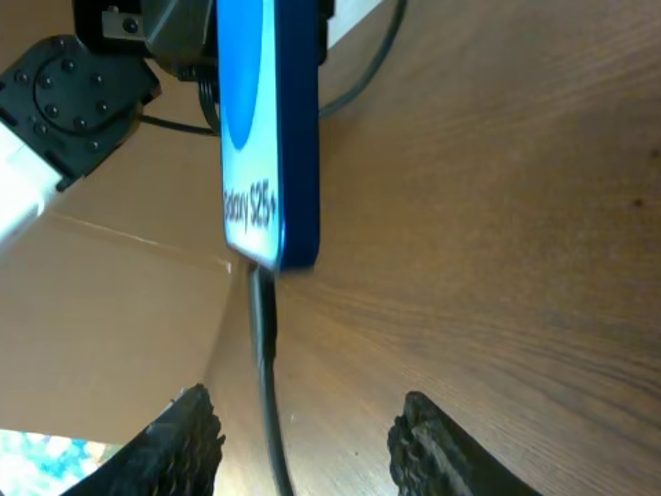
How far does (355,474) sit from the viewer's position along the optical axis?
1.191 feet

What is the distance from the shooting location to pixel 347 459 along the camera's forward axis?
37.9 cm

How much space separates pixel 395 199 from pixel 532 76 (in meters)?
0.16

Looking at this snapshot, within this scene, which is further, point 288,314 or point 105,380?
point 105,380

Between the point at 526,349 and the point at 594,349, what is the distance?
39 mm

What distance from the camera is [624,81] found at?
0.823 ft

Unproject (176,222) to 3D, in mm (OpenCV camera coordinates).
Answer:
(-312, -52, 893)

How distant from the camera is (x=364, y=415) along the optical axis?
37.9 centimetres

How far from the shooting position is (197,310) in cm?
92.5

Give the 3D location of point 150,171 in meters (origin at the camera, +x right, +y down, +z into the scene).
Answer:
(-0.355, -0.151, 0.864)

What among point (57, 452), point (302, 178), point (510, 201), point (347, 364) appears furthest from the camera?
point (57, 452)

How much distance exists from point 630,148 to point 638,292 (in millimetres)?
77

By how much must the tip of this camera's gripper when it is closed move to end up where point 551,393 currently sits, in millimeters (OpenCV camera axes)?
(118, 40, 139)

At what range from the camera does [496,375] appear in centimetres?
26.9

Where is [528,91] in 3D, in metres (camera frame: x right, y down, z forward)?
(0.138, -0.109, 0.317)

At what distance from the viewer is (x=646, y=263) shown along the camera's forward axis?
0.21 metres

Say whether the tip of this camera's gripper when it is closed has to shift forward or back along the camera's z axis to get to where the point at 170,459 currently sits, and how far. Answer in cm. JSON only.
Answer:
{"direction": "back", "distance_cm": 2.2}

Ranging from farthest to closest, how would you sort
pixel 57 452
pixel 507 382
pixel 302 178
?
pixel 57 452 > pixel 507 382 > pixel 302 178

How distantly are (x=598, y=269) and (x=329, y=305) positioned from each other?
11.98 inches

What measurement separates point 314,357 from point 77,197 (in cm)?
60.4

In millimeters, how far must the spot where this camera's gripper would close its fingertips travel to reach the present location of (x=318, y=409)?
378

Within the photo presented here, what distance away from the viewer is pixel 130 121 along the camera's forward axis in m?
0.24

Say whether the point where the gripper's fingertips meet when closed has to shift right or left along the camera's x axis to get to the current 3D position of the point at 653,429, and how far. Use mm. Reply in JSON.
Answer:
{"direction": "right", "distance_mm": 138}

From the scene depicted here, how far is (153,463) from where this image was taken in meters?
0.07

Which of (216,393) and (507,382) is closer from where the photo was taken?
(507,382)

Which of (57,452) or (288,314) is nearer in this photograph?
(288,314)

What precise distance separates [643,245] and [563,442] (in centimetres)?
10.2
